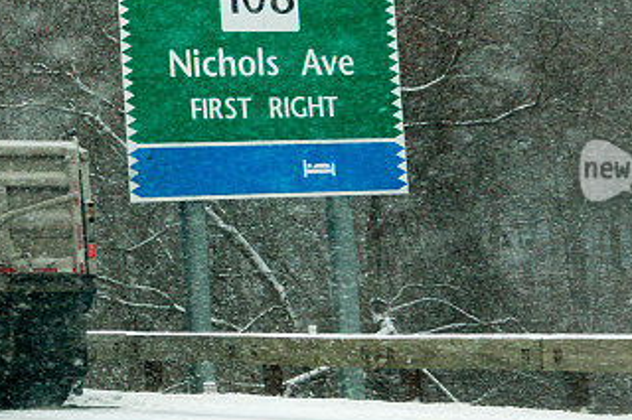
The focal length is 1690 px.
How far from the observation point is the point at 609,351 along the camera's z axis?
16.3 m

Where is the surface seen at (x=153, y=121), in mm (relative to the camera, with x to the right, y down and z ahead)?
(-1942, -1059, 20110)

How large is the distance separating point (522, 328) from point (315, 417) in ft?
48.1

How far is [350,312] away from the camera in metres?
21.5

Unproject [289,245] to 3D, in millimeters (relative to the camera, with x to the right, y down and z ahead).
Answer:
(-522, 692, 33043)

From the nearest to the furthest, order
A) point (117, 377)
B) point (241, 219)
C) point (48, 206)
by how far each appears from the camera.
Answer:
1. point (48, 206)
2. point (117, 377)
3. point (241, 219)

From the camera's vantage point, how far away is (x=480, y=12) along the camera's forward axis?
30435 millimetres

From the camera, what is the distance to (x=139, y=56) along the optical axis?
2021 cm

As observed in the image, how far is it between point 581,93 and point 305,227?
6061mm

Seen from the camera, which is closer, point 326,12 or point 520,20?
point 326,12

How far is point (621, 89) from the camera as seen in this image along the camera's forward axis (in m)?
33.2

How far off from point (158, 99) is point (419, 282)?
38.6 feet

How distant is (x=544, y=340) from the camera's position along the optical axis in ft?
55.3

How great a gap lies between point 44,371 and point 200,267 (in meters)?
4.16

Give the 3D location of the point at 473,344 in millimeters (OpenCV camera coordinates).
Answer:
(1620, 1388, 17678)

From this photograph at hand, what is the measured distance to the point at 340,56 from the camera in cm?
2105

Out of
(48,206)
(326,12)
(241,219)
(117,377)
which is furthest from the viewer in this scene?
(241,219)

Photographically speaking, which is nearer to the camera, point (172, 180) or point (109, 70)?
point (172, 180)

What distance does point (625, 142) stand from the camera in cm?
3470

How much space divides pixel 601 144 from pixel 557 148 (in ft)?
2.96

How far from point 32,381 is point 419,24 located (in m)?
12.6

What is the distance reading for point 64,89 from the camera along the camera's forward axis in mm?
29456

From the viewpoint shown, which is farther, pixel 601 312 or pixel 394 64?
pixel 601 312
